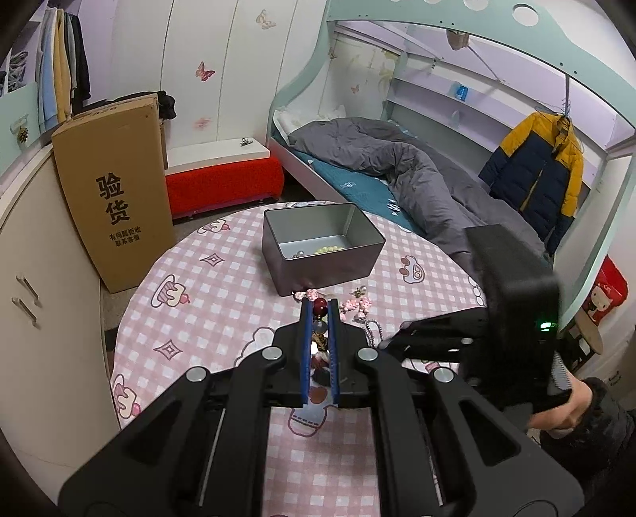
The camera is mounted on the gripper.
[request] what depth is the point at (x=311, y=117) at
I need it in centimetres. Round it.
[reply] 165 centimetres
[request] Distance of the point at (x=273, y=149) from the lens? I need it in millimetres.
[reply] 1605 millimetres
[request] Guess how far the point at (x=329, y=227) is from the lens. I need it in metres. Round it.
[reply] 0.39 metres
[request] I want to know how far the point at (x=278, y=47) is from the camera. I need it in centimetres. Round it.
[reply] 120 centimetres
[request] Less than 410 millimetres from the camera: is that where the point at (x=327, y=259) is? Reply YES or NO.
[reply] YES
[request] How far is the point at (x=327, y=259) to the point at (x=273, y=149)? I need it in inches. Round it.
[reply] 60 inches
